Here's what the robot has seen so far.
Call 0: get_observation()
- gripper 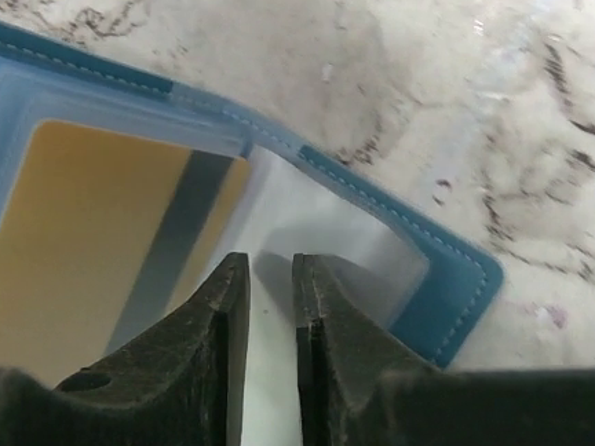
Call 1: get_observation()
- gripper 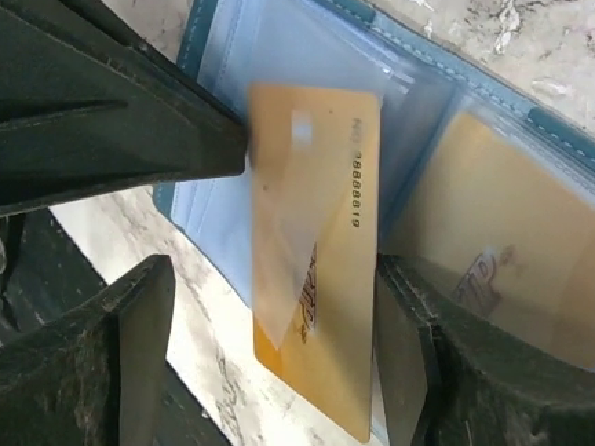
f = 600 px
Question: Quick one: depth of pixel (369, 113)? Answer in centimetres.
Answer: 12.8 cm

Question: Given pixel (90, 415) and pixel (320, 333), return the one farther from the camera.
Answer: pixel (320, 333)

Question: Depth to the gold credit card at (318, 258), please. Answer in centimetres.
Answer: 15.2 cm

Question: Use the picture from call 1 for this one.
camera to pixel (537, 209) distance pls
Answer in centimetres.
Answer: 12.2 cm

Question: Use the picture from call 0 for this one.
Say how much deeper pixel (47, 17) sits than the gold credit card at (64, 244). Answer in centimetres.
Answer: 5.7 cm

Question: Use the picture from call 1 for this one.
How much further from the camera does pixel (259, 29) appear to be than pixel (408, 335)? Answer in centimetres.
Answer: 5.3 cm

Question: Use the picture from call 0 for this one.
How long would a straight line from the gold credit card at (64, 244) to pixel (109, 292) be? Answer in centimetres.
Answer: 2.0 cm

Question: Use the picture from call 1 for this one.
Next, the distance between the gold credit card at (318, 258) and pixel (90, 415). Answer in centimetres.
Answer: 7.7 cm

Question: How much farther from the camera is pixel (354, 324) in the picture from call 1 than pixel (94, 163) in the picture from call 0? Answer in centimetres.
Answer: 2.8 cm

